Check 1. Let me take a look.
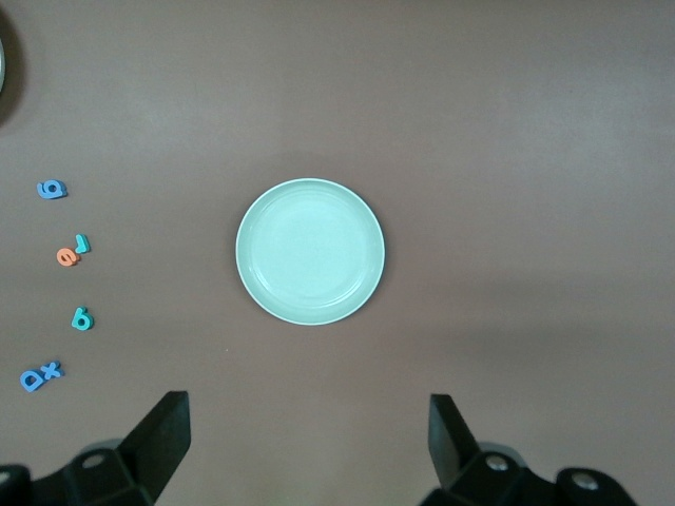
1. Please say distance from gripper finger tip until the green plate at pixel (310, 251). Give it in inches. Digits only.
16.0
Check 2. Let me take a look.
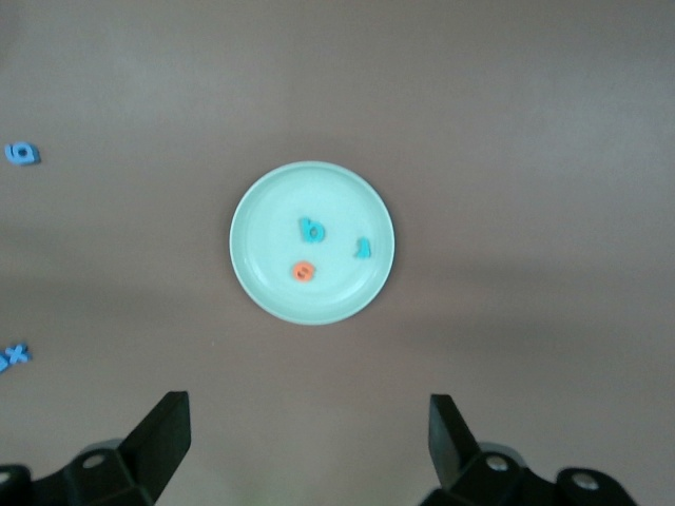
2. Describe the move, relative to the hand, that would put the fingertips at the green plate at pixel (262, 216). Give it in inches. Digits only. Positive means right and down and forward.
(-3.2, -2.6, 13.7)
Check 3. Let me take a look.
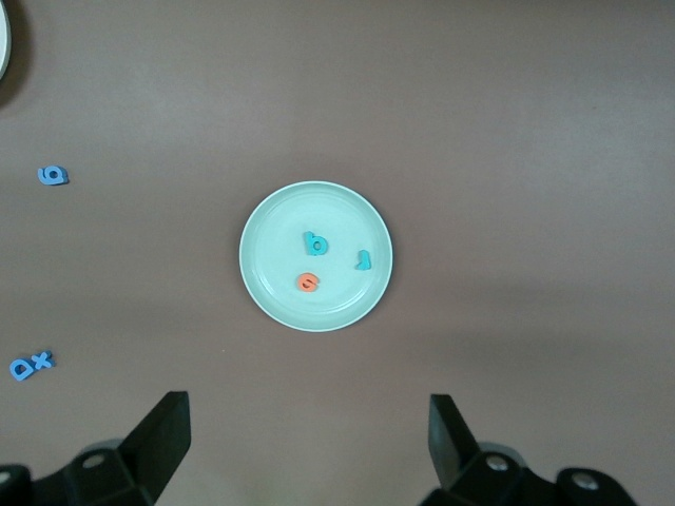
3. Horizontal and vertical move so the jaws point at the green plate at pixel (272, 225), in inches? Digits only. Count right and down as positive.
(-2.9, -2.1)
